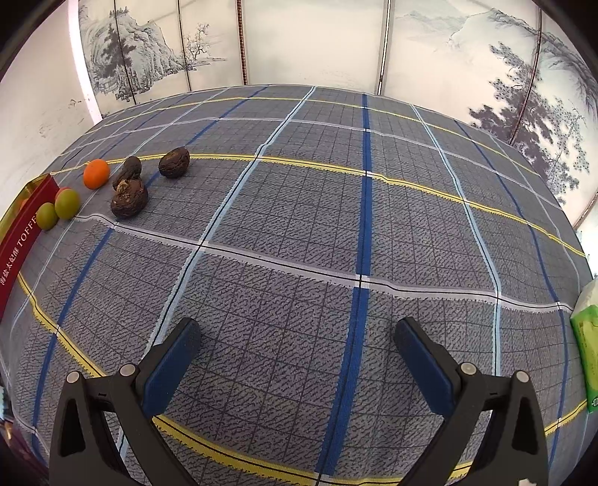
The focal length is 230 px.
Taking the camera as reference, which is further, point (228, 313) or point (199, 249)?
point (199, 249)

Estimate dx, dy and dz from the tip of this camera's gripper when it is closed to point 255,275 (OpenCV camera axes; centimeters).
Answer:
(-2.6, -2.5, 0.2)

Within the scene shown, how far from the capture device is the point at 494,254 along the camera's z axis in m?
0.138

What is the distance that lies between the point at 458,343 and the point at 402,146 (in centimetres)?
22.3

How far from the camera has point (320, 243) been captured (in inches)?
5.70

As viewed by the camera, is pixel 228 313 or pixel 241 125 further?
pixel 241 125

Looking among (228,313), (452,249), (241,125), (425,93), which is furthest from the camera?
(425,93)

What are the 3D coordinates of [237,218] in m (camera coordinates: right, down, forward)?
(-0.042, -0.025, 0.158)

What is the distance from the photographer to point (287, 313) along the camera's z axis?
0.117m

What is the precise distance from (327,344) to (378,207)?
109mm

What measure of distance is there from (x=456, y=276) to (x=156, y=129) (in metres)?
0.441

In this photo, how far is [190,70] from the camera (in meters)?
0.787

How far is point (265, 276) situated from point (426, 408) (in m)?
0.116

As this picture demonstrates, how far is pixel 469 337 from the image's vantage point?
0.334ft

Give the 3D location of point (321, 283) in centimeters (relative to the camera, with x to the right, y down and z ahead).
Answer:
(1.3, 1.6, 12.8)

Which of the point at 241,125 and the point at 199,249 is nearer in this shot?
the point at 199,249

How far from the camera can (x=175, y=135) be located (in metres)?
0.260

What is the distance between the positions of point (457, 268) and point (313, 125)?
23.0 cm

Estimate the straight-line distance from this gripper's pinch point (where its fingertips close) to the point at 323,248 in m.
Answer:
0.045

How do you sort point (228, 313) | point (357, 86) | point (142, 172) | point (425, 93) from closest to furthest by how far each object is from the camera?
point (228, 313) → point (142, 172) → point (425, 93) → point (357, 86)

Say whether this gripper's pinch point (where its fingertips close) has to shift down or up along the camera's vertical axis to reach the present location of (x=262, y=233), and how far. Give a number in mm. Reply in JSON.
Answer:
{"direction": "up", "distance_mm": 51}

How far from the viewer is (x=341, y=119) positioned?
273mm

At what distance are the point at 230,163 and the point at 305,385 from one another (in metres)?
0.195

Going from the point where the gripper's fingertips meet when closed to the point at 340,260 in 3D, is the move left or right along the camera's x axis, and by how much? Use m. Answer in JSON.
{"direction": "right", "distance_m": 0.025}

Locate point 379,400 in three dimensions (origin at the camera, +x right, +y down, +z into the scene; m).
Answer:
(0.039, 0.069, 0.089)

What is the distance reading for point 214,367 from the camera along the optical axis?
9.9 cm

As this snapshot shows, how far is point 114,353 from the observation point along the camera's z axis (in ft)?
0.318
